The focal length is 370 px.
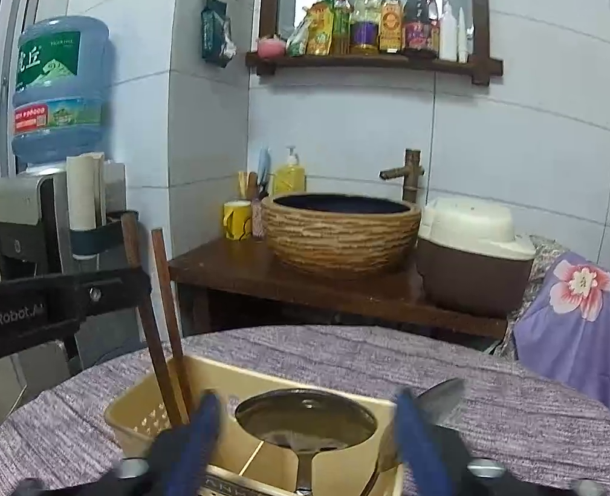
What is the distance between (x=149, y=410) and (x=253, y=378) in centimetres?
6.2

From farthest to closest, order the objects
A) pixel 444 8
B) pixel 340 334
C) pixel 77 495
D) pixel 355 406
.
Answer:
pixel 444 8, pixel 340 334, pixel 355 406, pixel 77 495

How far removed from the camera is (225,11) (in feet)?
2.977

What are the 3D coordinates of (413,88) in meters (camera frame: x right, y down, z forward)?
(0.311, -0.476, 0.991)

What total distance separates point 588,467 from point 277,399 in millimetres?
351

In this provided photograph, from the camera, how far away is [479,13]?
0.834 metres

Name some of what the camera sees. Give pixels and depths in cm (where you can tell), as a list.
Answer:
- purple-clothed desk [518, 395]: 38.2 cm
- cream utensil caddy [282, 492]: 11.6 cm
- spoon [439, 395]

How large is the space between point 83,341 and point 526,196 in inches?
50.72

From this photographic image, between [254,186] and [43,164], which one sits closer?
[43,164]

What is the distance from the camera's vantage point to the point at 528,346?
57.6cm

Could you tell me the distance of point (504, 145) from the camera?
93.8 centimetres

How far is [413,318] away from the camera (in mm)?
660

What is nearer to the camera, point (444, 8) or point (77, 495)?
point (77, 495)

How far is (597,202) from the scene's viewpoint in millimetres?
862

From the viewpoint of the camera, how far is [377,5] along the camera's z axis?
89.4cm

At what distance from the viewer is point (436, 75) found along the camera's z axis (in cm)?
95.7

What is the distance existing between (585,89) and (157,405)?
1241 millimetres

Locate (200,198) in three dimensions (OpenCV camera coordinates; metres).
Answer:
(-0.288, -0.143, 1.001)
